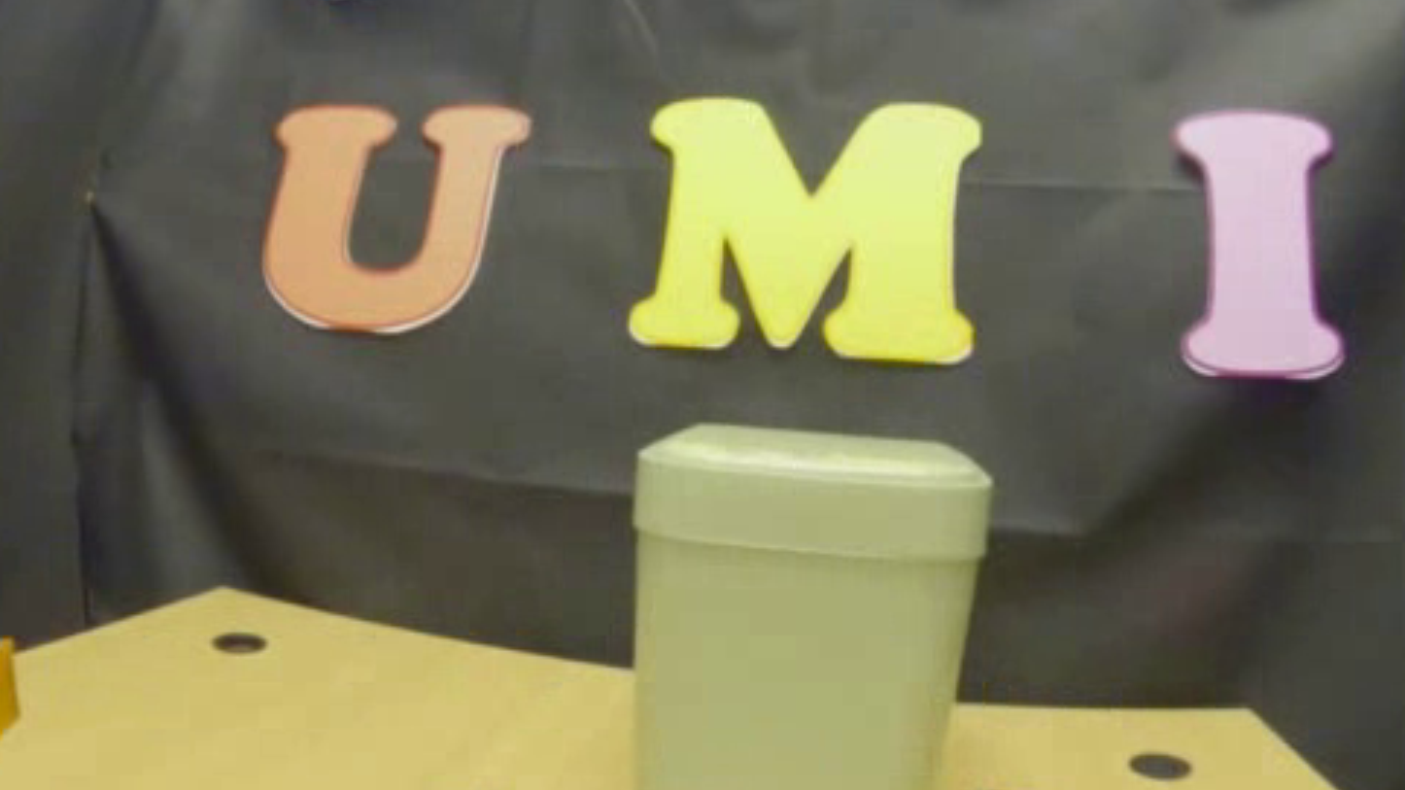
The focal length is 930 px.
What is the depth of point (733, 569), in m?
0.506
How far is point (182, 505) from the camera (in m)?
1.002
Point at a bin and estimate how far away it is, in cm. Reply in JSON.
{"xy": [803, 660], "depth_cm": 51.1}
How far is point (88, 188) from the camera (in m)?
0.929
